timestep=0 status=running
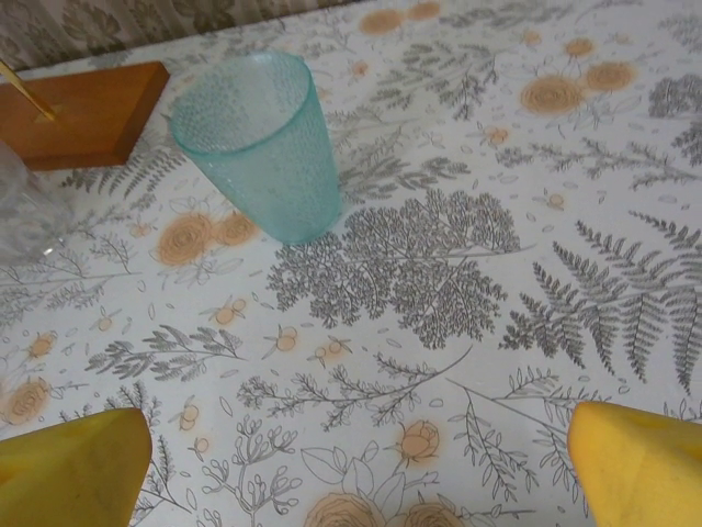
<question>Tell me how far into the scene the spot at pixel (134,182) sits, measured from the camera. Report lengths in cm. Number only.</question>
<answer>35.9</answer>
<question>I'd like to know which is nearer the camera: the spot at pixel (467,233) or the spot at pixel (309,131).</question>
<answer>spot at pixel (309,131)</answer>
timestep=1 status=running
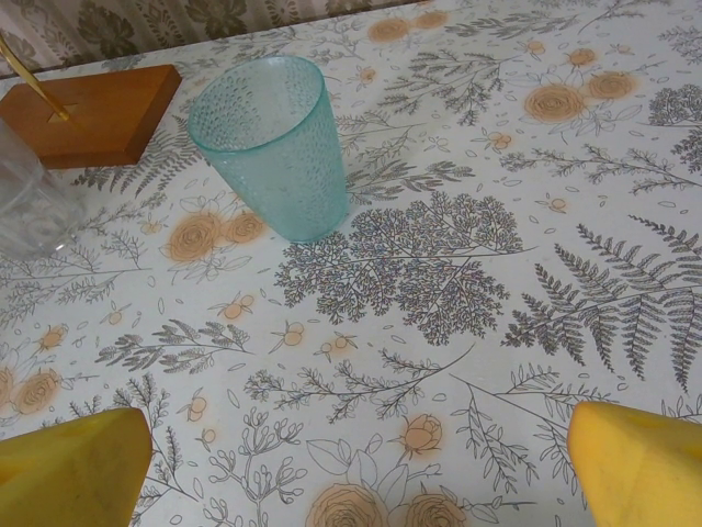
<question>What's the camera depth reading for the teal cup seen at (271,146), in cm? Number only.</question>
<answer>20.3</answer>
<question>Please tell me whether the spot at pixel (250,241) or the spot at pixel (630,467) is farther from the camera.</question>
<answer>spot at pixel (250,241)</answer>
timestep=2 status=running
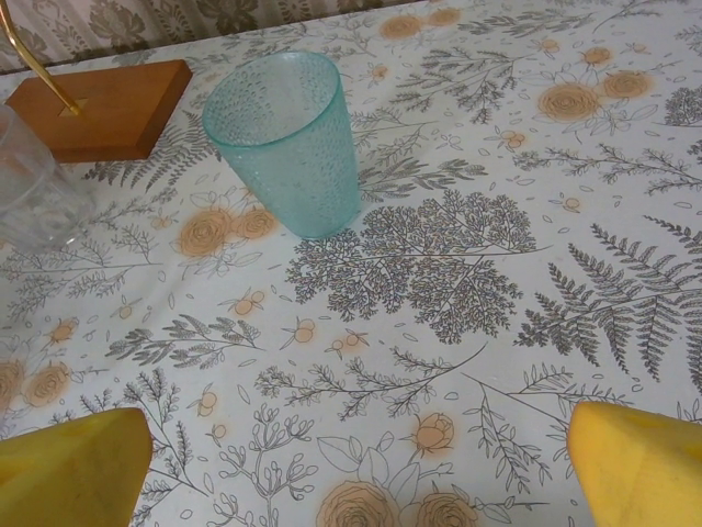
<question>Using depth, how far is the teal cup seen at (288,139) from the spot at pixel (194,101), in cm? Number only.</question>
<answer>26.6</answer>
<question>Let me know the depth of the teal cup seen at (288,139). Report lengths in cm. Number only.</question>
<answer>20.1</answer>
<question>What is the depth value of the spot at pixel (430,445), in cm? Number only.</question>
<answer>21.1</answer>
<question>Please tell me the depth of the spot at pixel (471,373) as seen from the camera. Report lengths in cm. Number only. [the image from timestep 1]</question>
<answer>22.5</answer>
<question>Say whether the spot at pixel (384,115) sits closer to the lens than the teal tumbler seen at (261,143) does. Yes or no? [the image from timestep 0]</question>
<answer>no</answer>
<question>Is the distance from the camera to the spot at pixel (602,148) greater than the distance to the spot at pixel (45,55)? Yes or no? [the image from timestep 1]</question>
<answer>no</answer>
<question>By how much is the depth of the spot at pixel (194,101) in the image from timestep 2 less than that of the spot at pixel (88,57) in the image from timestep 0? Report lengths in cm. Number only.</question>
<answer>9.6</answer>
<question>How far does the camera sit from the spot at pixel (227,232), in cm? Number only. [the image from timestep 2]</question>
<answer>31.5</answer>
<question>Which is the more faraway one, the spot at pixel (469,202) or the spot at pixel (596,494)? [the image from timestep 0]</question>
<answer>spot at pixel (469,202)</answer>
